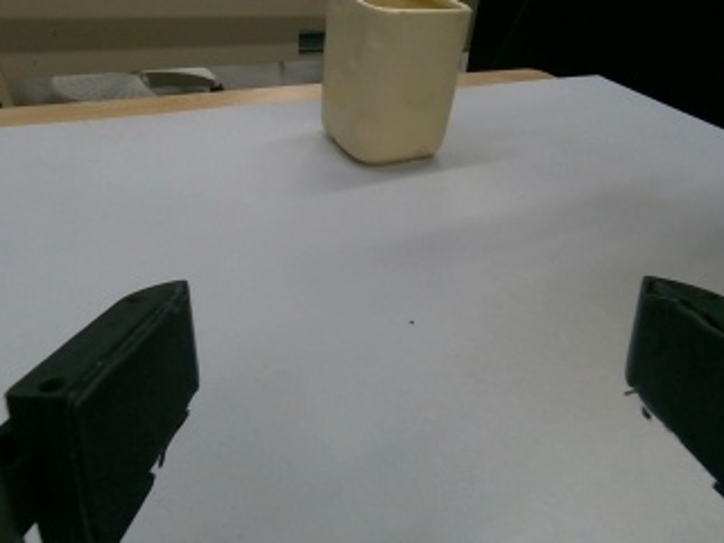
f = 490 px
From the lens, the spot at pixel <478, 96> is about 52.7 centimeters away.
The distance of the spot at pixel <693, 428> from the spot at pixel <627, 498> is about 13.4 centimeters.
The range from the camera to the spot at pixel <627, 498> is 18.5 centimeters.
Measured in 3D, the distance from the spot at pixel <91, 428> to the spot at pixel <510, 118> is 49.0 centimeters.
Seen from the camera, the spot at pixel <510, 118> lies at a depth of 48.4 centimeters.
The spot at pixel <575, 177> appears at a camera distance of 39.6 centimeters.
